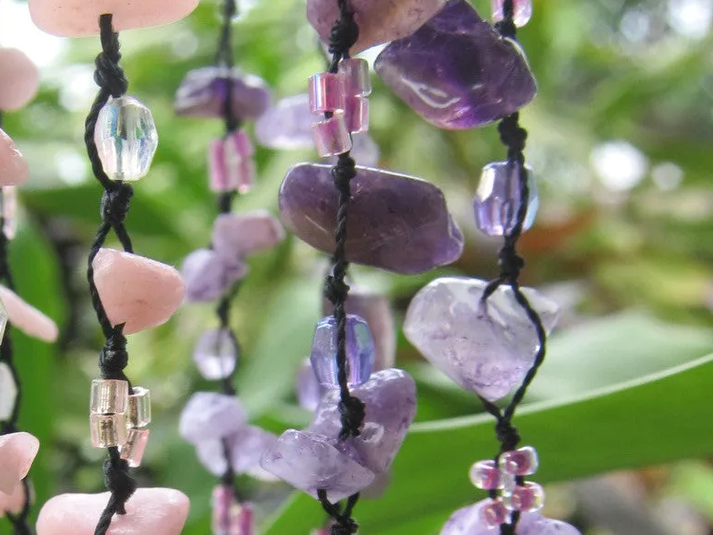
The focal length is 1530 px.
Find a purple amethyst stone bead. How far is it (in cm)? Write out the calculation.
Location: (458, 71)
Endpoints: (379, 56), (536, 85)
Apparent span = sqrt((536 - 379)^2 + (85 - 56)^2) = 160 px
True span ≈ 1.0 cm
Depth = focal length * true span / apparent span = 1530 * 1.0 / 160 = 9.6 cm
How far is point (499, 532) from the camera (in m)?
0.11
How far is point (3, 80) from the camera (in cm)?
11.2
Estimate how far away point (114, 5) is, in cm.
9.4
